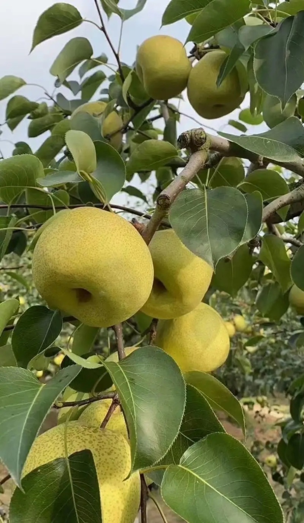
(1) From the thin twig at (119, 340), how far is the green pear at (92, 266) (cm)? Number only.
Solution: 9.8
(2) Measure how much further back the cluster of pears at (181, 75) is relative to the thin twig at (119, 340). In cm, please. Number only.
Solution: 35.8
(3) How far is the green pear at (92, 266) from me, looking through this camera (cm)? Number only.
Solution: 54.6
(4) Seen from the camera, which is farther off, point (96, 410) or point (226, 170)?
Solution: point (226, 170)
